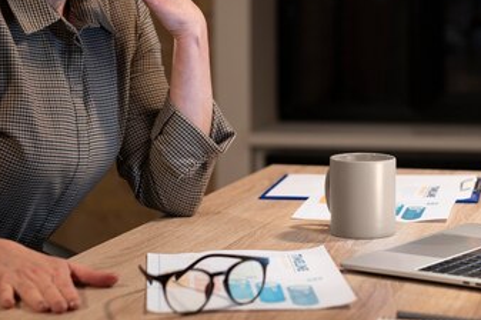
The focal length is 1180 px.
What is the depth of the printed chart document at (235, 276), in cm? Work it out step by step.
Endpoints: (145, 286), (344, 277)
Actual span ~ 24.7 cm
Apparent span = sqrt((344 - 145)**2 + (286 - 277)**2) = 199 px
Depth = focal length * actual span / apparent span = 1180 * 24.7 / 199 = 146.5 cm
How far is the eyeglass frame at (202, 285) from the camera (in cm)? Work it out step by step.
Endpoints: (146, 280), (269, 259)
Actual span ~ 15.2 cm
Apparent span = sqrt((269 - 146)**2 + (280 - 259)**2) = 125 px
Depth = focal length * actual span / apparent span = 1180 * 15.2 / 125 = 143.5 cm
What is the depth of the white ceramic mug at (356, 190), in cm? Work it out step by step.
Endpoints: (361, 152), (361, 239)
Actual span ~ 12.8 cm
Apparent span = 239 - 152 = 87 px
Depth = focal length * actual span / apparent span = 1180 * 12.8 / 87 = 173.6 cm
